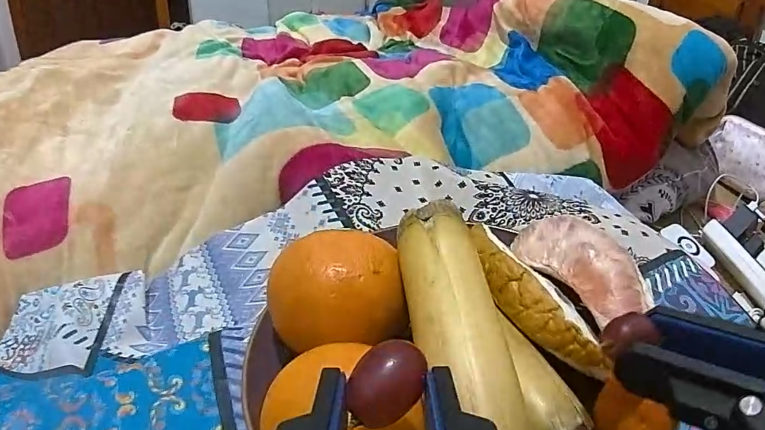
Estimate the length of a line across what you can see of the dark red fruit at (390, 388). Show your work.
True span ≈ 1.8 cm
Edge pixels: (361, 359), (410, 408)
Span in the image = √((410 − 361)² + (408 − 359)²) = 69 px
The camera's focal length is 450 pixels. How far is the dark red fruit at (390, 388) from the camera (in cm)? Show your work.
Distance = focal length × true span / span in the image = 450 × 1.8 / 69 = 11.7 cm
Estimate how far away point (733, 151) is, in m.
0.691
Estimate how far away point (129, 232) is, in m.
0.354
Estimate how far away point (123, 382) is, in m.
0.196
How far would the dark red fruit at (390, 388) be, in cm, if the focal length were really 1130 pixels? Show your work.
Distance = focal length × true span / span in the image = 1130 × 1.8 / 69 = 29.5 cm
